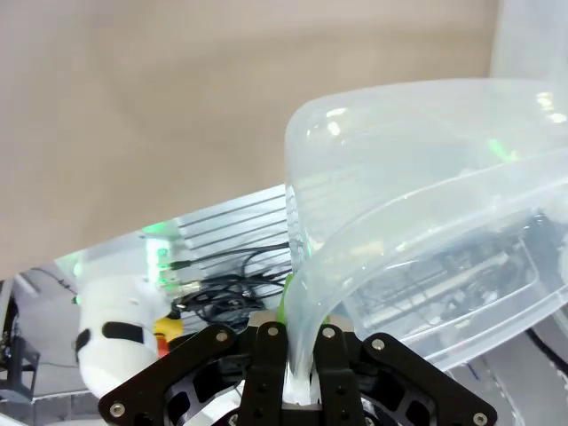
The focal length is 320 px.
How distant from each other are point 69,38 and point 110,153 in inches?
4.21

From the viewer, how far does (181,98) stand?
0.236m

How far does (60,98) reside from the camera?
0.647 ft

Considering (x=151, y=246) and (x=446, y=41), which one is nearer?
(x=446, y=41)

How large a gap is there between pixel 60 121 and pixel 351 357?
0.263 m

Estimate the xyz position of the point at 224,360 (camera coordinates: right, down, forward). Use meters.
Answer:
(-0.021, 0.050, 0.103)

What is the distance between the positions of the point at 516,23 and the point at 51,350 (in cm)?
287.7

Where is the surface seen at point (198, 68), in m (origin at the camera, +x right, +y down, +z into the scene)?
(-0.066, -0.115, 0.224)

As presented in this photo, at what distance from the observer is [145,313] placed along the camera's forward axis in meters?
0.401

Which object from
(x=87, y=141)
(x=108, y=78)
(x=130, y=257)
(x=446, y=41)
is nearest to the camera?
(x=108, y=78)

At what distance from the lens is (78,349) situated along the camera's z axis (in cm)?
33.2

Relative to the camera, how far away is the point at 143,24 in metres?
0.186

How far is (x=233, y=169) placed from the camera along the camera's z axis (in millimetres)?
299

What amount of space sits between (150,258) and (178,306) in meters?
0.198

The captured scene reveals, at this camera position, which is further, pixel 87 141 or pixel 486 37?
pixel 486 37

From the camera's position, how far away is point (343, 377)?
0.090m

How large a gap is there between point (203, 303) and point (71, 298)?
4.868 feet

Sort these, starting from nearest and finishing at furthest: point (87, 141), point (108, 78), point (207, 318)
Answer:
point (108, 78), point (87, 141), point (207, 318)

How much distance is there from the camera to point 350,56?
253 mm

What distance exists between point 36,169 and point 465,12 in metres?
0.438

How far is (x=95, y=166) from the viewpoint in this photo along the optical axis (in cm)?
24.8

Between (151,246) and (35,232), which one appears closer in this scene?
(35,232)

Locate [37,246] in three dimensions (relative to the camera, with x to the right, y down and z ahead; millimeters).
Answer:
(-269, 31, 277)
